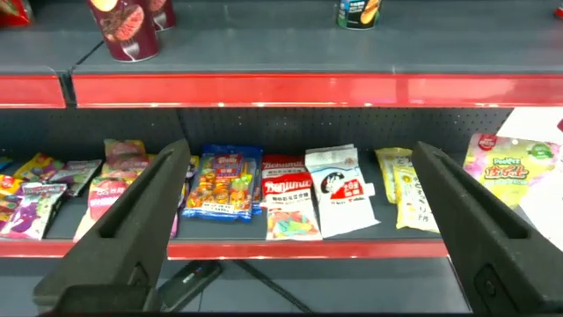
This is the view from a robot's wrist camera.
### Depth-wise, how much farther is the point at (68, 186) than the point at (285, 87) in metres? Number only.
0.408

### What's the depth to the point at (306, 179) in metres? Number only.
0.713

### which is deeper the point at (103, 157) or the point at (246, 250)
point at (103, 157)

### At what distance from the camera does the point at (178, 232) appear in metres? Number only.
0.659

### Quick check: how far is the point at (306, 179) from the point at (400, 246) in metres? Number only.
0.267

